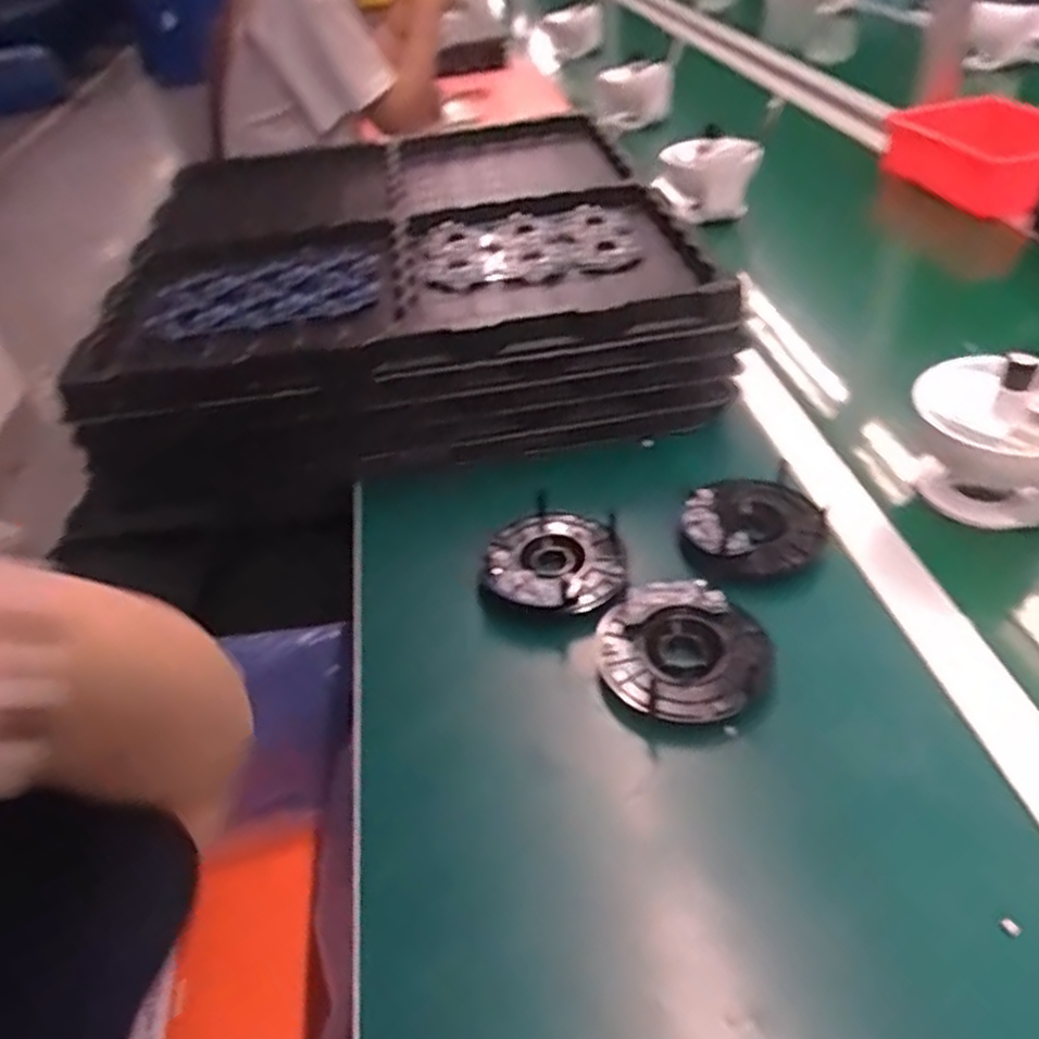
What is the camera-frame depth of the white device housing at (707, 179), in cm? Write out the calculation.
Opposite edges: (652, 181), (751, 181)
Actual span parallel to the image plane ≈ 13.1 cm
Apparent span = 751 − 652 = 99 px
Focal length ≈ 810 px
Distance from the camera = focal length × actual span / apparent span = 810 × 13.1 / 99 = 107.2 cm
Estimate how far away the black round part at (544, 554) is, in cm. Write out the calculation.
Opposite edges: (480, 565), (627, 565)
Actual span parallel to the image plane ≈ 10.3 cm
Apparent span = 627 − 480 = 147 px
Distance from the camera = focal length × actual span / apparent span = 810 × 10.3 / 147 = 56.8 cm
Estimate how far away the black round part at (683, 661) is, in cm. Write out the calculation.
Opposite edges: (594, 652), (772, 652)
Actual span parallel to the image plane ≈ 10.9 cm
Apparent span = 772 − 594 = 178 px
Distance from the camera = focal length × actual span / apparent span = 810 × 10.9 / 178 = 49.6 cm
